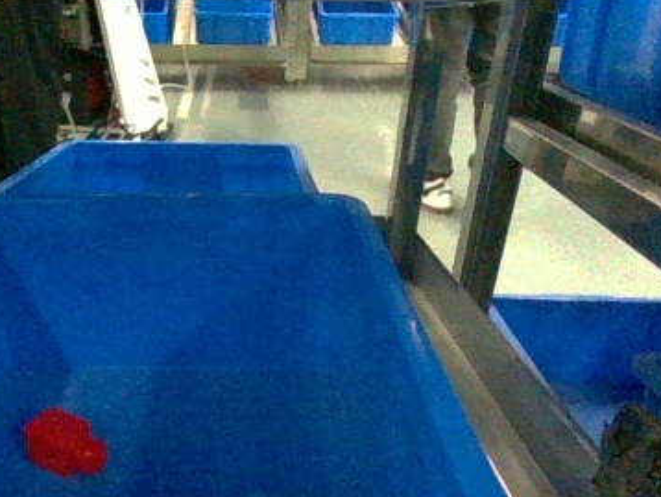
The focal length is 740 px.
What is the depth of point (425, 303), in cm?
90.6
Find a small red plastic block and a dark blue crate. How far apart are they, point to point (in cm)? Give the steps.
Small red plastic block: at (60, 444), depth ≈ 53.6 cm
Dark blue crate: at (82, 167), depth ≈ 104.9 cm
Offset across the image ≈ 28.8 cm
Depth offset = 104.9 - 53.6 = 51.3 cm
Distance = sqrt(offset across the image^2 + depth offset^2) = sqrt(28.8^2 + 51.3^2) = 58.8 cm
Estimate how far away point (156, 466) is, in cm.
55.4
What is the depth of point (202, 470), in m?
0.55
